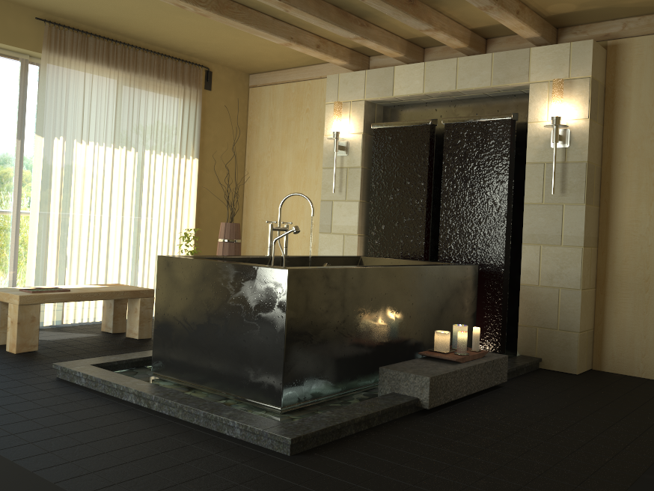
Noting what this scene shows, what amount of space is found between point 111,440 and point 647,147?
13.4 feet

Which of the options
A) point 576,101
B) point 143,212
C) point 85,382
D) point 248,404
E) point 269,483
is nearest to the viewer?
point 269,483

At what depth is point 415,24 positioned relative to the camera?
15.9 ft

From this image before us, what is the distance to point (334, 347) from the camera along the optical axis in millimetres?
3670

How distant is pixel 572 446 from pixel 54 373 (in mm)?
2970

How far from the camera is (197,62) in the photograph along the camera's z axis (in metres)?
6.83

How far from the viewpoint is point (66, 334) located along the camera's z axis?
5414 millimetres

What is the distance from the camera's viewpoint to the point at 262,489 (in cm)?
245

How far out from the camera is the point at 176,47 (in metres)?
6.44

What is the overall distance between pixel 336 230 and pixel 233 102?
6.89 ft

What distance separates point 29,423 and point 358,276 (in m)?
1.82

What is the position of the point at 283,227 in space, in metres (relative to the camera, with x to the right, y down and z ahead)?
(-0.31, -0.13, 4.78)

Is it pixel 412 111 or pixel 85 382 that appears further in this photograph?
pixel 412 111

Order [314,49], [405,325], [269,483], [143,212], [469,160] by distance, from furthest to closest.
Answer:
[143,212], [314,49], [469,160], [405,325], [269,483]

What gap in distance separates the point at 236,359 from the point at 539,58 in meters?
3.24

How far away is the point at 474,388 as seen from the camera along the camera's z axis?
3961 mm

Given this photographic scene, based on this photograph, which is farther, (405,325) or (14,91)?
(14,91)

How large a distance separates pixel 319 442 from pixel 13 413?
1.49 meters

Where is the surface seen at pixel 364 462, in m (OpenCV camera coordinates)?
(0.15, 0.90, 2.78)

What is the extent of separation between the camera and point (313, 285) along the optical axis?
3507mm

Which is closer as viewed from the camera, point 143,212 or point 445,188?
point 445,188

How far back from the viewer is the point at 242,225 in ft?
24.5

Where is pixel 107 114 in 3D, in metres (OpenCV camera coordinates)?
(-2.00, -1.19, 6.01)
